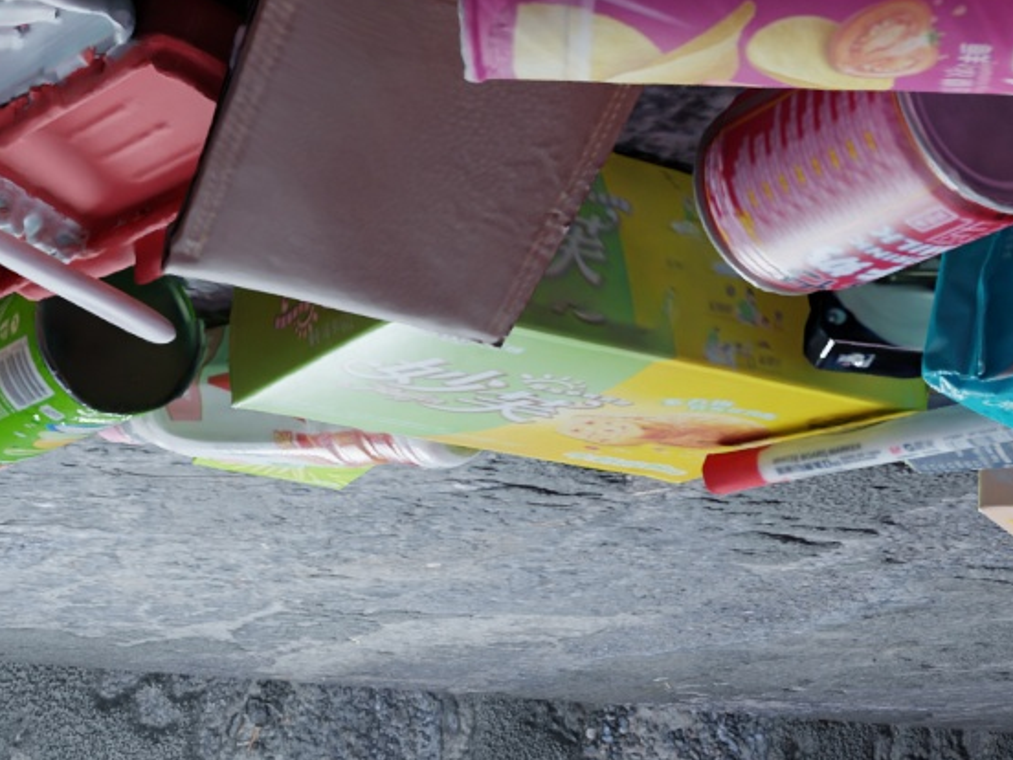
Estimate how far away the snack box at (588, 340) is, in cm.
61.4
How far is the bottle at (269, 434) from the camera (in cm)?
74.2
